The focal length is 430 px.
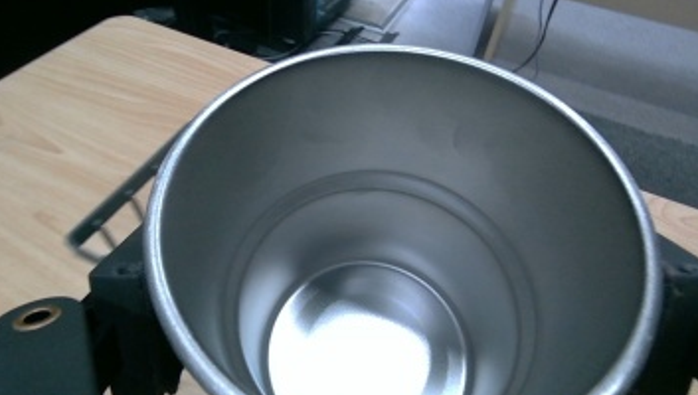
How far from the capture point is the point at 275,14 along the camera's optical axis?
143.0 centimetres

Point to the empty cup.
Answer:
(400,247)

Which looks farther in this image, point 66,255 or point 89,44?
point 89,44

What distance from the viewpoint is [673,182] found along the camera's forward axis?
1.25 metres

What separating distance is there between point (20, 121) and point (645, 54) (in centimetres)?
199.2

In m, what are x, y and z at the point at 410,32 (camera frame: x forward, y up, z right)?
(1.657, 0.643, 0.238)

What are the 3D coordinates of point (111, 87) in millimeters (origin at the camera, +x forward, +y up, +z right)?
(408, 106, -229)

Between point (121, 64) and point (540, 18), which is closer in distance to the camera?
point (121, 64)

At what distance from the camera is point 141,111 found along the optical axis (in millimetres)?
389

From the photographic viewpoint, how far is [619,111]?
1436 millimetres

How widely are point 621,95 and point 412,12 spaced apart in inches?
33.05

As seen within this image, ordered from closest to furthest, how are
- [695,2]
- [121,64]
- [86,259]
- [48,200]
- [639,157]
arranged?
[86,259], [48,200], [121,64], [695,2], [639,157]

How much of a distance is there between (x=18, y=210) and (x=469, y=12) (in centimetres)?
179.8

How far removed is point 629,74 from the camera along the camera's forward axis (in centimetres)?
156.8

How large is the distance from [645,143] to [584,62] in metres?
0.42

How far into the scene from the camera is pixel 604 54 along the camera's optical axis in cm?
164.3

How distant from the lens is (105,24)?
0.48m

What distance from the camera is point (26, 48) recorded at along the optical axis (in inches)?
42.48
